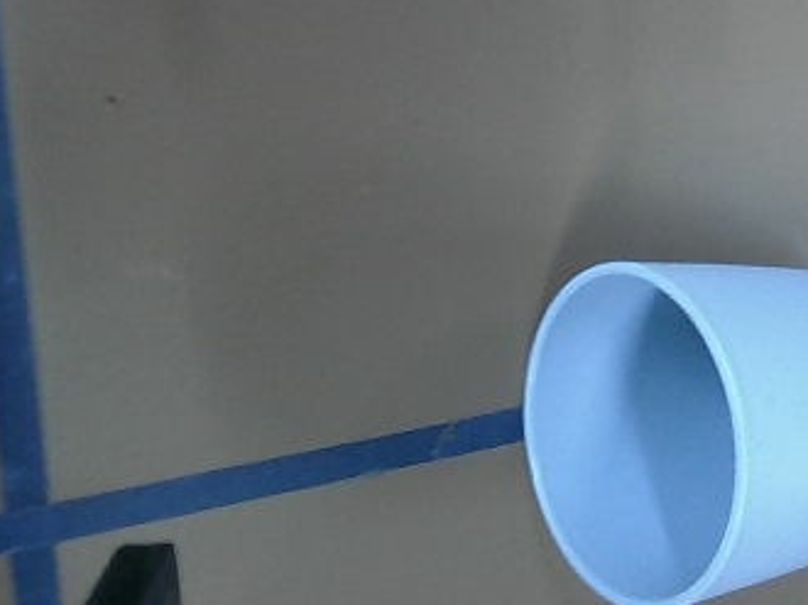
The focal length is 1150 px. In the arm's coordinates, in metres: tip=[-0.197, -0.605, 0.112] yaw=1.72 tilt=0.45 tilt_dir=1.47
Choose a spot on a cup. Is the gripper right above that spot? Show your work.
Cup: pixel (694, 476)
Going straight down, the gripper lands at: (283, 324)
Offset right in the image ≈ 0.097 m
Offset up in the image ≈ -0.048 m
Image right, in the arm's axes = (cos(yaw), sin(yaw)) = (cos(1.72), sin(1.72)) = (-0.149, 0.989)
Image up, in the arm's axes = (-sin(yaw), cos(yaw)) = (-0.989, -0.149)
Move = offset right · image right + offset up · image up = 0.097 · (-0.149, 0.989) + (-0.048) · (-0.989, -0.149) = (0.033, 0.103) m
Target = tip + move = (-0.197, -0.605) + (0.033, 0.103) = (-0.164, -0.502) m
Distance to move = √(0.033² + 0.103²) = 0.108 m
Lined up (within 0.02 m)? 0.108 ≥ 0.02, so no
